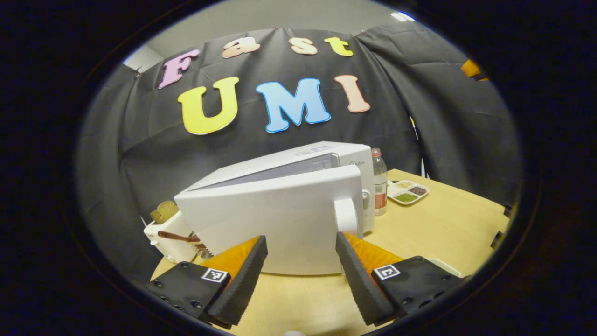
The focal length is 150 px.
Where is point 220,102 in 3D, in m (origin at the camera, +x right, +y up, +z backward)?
(-0.390, 0.389, -0.609)

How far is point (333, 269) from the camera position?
22.8cm

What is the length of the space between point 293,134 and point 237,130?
27.9cm

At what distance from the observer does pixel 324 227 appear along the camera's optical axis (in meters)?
0.19

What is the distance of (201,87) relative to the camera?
0.56 m

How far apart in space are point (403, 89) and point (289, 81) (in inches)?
31.40

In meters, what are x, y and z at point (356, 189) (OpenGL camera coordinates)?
(0.071, -0.027, -0.170)

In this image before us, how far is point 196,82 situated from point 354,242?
3.240 feet

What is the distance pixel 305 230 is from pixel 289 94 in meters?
0.75

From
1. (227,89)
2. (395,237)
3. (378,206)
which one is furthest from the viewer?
(227,89)

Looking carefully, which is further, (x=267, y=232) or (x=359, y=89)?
(x=359, y=89)

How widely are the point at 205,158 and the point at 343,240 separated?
0.70m

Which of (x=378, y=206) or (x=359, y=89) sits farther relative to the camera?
(x=359, y=89)

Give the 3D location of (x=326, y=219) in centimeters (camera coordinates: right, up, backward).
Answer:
(3.8, -7.3, -18.5)

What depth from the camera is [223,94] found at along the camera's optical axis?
0.60 metres

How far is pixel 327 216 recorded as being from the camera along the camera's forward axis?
183mm

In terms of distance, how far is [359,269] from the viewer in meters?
0.07

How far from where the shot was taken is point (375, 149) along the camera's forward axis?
374mm

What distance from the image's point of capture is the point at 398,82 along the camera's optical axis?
0.70 metres

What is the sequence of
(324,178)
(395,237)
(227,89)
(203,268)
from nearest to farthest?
(203,268), (324,178), (395,237), (227,89)

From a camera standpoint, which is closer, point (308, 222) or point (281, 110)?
point (308, 222)

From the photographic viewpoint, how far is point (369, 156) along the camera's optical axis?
0.28 m

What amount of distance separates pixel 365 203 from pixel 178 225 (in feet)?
1.81
